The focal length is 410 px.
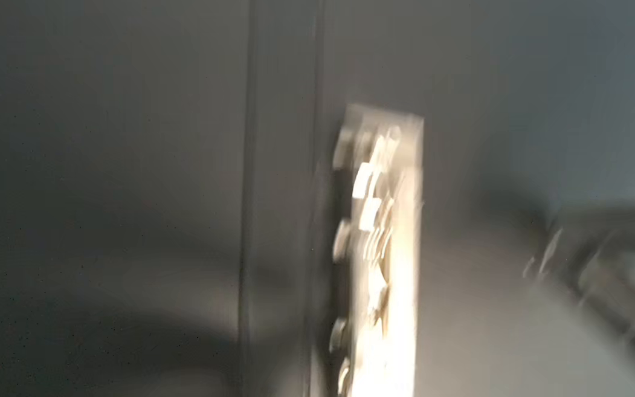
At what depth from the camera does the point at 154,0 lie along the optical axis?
10.0cm

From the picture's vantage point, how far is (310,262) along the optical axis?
116 millimetres

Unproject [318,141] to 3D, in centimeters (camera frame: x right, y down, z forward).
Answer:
(0.1, -1.5, 11.7)

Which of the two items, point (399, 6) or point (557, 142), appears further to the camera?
point (557, 142)

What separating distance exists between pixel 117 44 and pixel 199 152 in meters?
0.026

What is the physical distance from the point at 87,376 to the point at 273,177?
0.056 metres

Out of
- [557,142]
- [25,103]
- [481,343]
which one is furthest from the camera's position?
[557,142]

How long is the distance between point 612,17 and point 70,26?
235 mm

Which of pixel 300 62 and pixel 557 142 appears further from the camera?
pixel 557 142

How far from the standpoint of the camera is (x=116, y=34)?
3.81 inches

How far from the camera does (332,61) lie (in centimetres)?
11.8

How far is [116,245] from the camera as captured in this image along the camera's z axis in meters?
0.098

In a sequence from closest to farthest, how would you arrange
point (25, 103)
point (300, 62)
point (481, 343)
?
1. point (25, 103)
2. point (300, 62)
3. point (481, 343)

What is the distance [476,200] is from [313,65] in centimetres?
7.5

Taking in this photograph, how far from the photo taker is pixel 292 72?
11.3cm

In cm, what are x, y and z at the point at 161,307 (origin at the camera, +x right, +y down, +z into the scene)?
(-3.4, 2.3, 10.1)

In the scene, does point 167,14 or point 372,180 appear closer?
point 167,14

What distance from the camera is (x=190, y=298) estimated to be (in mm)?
104

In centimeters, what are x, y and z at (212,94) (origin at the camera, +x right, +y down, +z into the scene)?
(-2.4, -2.3, 10.5)

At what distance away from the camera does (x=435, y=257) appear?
135mm

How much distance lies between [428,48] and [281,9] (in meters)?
0.051

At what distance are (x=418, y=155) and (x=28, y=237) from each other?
99 millimetres

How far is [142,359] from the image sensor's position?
0.327ft
